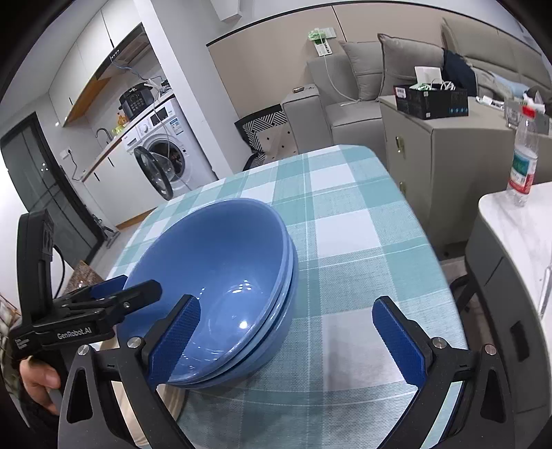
Estimate the distance that separates pixel (227, 294) and pixel (111, 175). (Unit: m) Roughly is fine. Answer in JSON.
=> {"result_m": 2.2}
Which one is closer to the lens, pixel (203, 383) or pixel (111, 175), in this image? Answer in JSON.
=> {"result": "pixel (203, 383)"}
Give me the range from the camera to pixel (135, 191). (Unit: m) Roughly is fine. Answer in JSON.
=> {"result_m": 1.7}
